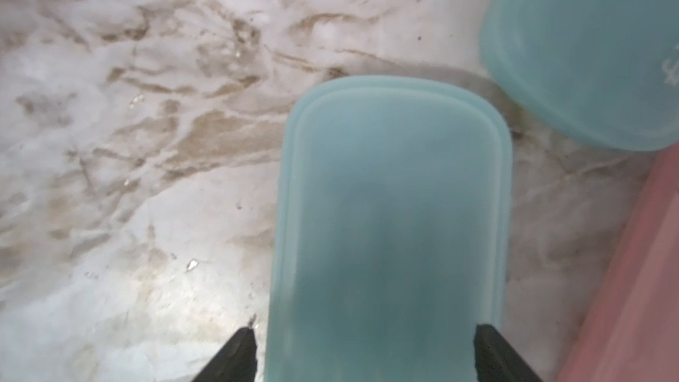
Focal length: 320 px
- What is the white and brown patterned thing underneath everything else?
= A marbled surface
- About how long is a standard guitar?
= A standard full-size guitar is about one metre long.
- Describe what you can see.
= I see a flat, teal rectangular object with rounded corners on a marbled surface, with part of another teal item at the top right, a pink object at the right edge, and the dark tips of my gripper at the bottom.
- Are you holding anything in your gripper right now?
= No, my gripper looks open and doesn't seem to be holding anything.
- Please give the horizontal and the vertical move that line up the jaws with the spot seen at (390, 184). I need it in inches. Digits only. Use signs: + is left and down.
= -0.3, -1.2
- how far ahead of the gripper tips is the spot seen at (390, 184) along its axis
I need it in inches. Digits only.
= 1.4
